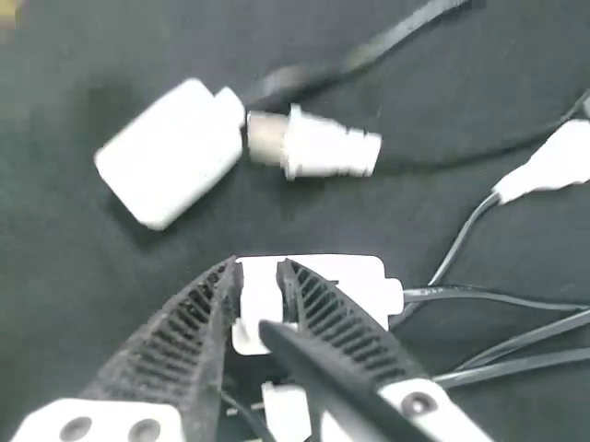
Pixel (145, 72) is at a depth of 17.4 centimetres.
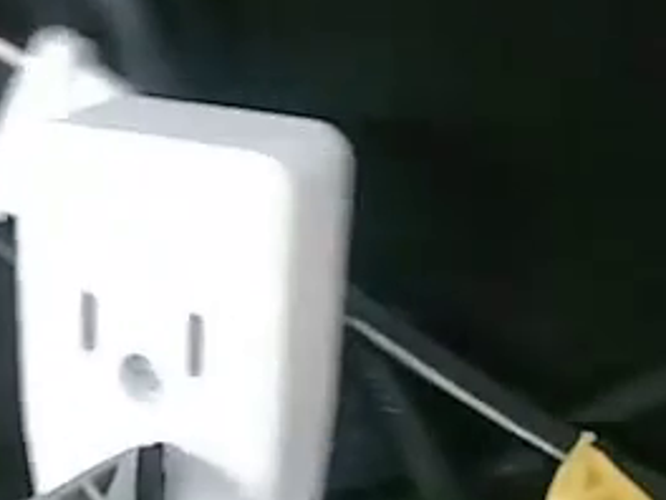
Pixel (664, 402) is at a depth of 14.4 centimetres.
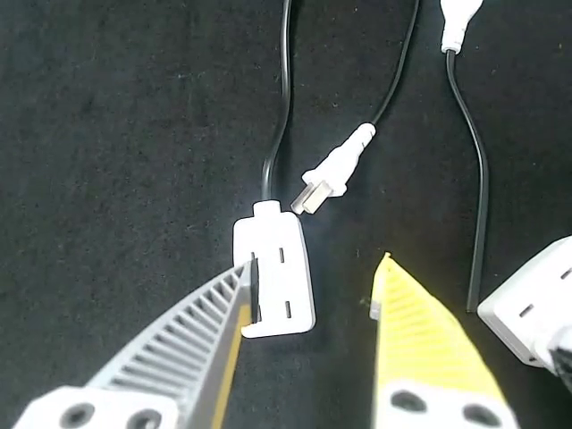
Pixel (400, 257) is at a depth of 17.8 centimetres.
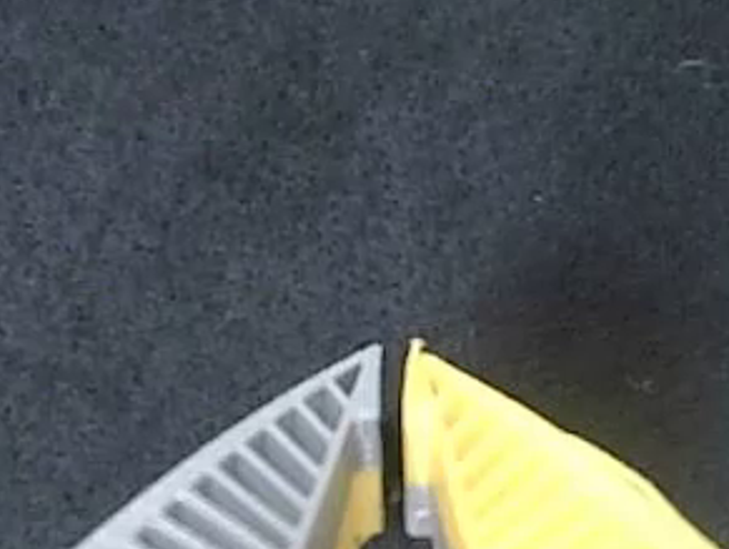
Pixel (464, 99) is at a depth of 14.3 centimetres.
